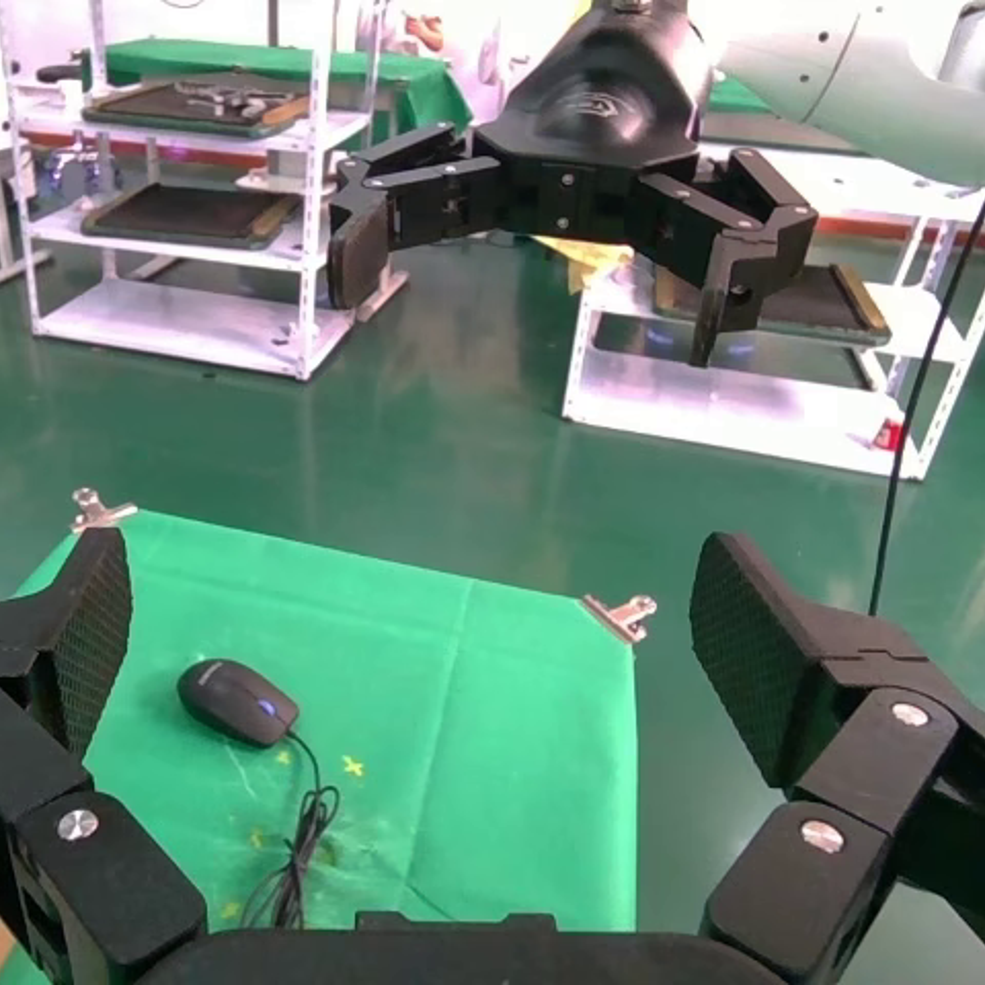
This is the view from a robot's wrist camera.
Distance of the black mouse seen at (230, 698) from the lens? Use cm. About 70.6 centimeters.
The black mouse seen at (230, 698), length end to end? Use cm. About 9.6 centimeters.
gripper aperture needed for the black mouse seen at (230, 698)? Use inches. About 2.1 inches.
